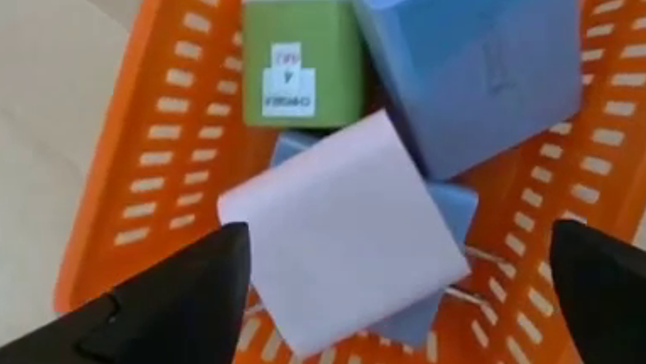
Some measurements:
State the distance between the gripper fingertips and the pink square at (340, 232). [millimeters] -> That's about 18 millimeters.
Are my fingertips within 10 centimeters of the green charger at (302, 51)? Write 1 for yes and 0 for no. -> 1
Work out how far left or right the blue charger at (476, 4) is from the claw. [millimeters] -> Probably 13 millimeters right.
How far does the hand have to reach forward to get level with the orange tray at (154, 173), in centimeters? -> 2 centimeters forward.
